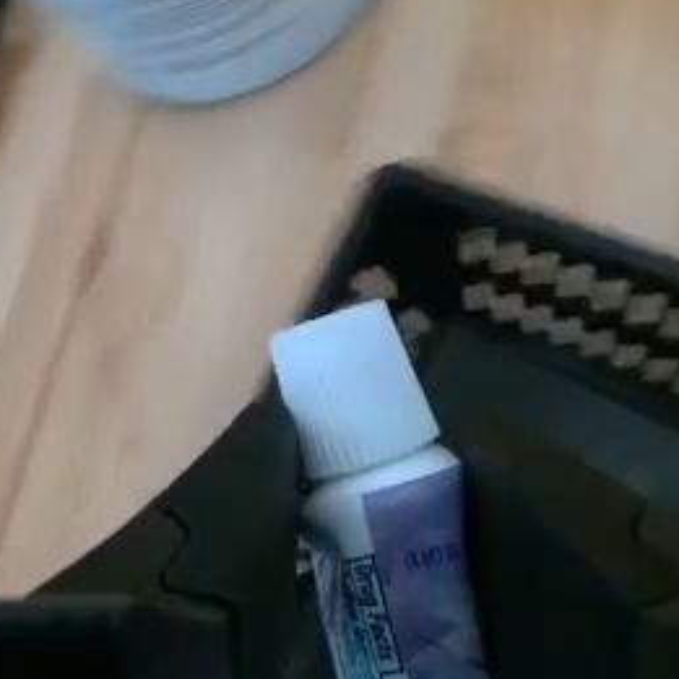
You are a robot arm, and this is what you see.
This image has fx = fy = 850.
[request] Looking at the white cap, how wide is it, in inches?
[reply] about 0.6 inches
